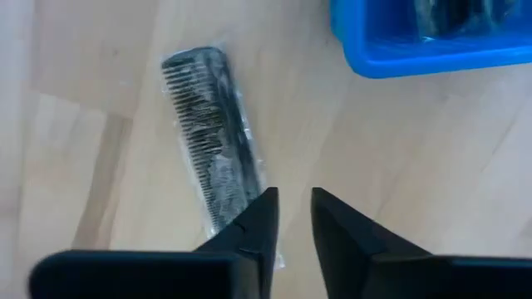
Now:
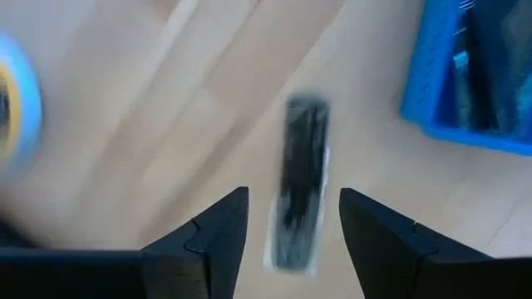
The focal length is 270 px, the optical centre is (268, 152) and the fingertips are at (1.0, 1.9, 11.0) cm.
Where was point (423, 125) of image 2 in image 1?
[350, 62]
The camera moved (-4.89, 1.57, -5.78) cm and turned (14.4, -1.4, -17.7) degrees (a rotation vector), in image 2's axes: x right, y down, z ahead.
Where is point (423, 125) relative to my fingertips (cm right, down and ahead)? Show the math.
Match in image 1: (350, 62)
Lens distortion: small
Without the rotation = (350, 62) rotated by (-14.4, 1.4, 17.7) degrees = (367, 160)
Disparity in x = 367 - 423 = -56 px
Pixels from centre = 367 - 268 = 99 px
Depth = (focal length * move right - pixels from centre * move ahead) / disparity = (270 * (-4.89) - 99 * (-5.78)) / (-56) = (-1320.3 - (-572.22)) / (-56) = -748.08 / (-56) = 13.4 cm
Right of the camera = (x - centre x) * depth / focal length = (423 - 268) * 13.4 / 270 = 7.7 cm
Down from the camera = (y - centre y) * depth / focal length = (125 - 152) * 13.4 / 270 = -1.3 cm
From the fingertips = (right, down, depth) - fingertips = (7.7, -1.3, 13.4) - (1.0, 1.9, 11.0) = (6.7, -3.2, 2.4) cm
Between the fingers? no
